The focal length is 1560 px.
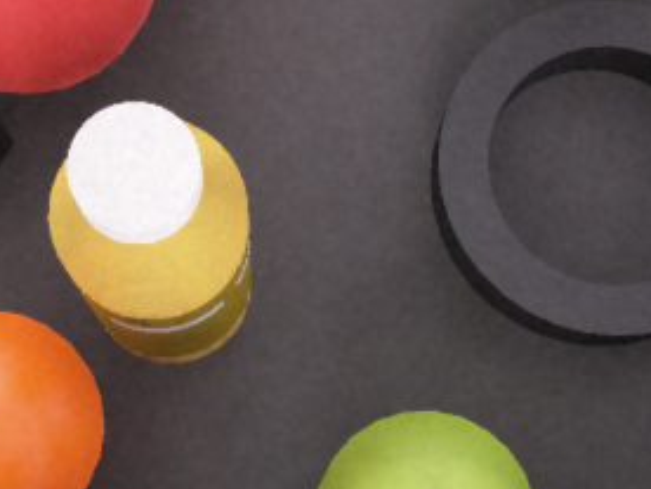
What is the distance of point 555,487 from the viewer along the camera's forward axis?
0.487m

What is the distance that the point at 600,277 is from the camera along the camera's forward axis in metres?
0.501

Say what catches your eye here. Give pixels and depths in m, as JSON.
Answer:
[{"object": "bottle", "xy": [154, 232], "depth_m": 0.350}]

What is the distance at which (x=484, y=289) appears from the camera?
487 mm

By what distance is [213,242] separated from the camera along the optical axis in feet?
1.244
